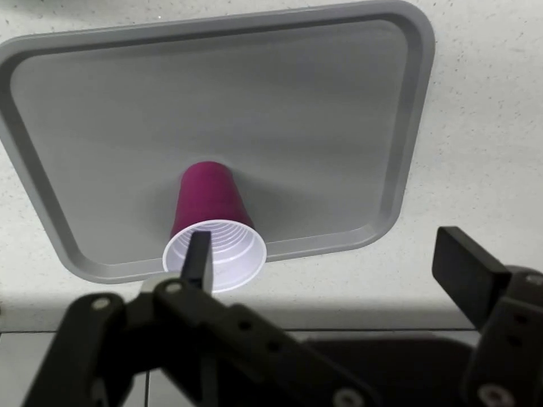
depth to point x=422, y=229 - 57.6 cm
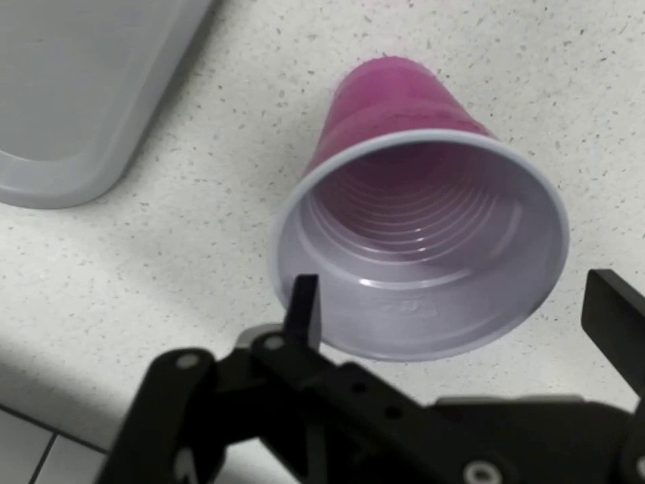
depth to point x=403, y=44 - 22.2 cm
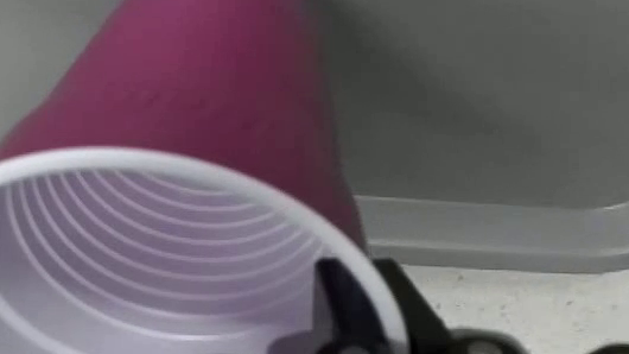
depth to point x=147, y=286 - 20.2 cm
